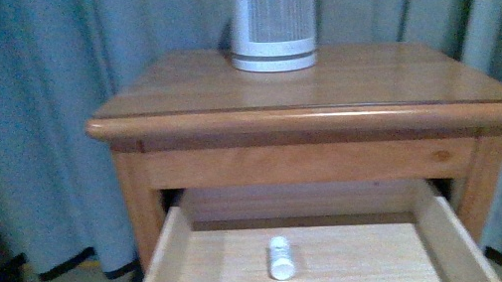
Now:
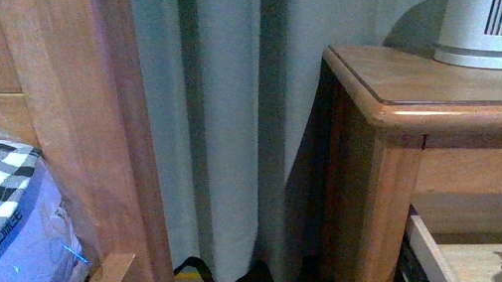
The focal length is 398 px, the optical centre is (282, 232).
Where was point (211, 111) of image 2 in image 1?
hidden
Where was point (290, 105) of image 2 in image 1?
hidden
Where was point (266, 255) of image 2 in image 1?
hidden
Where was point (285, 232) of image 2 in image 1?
hidden
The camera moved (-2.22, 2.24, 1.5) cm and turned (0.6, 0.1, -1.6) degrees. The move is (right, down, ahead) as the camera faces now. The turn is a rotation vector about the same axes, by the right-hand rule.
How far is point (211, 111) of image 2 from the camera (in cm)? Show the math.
Match in image 1: hidden, so can't triangulate
Depth ≈ 68.5 cm
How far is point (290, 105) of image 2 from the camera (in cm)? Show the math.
Match in image 1: hidden, so can't triangulate
Depth ≈ 66.4 cm
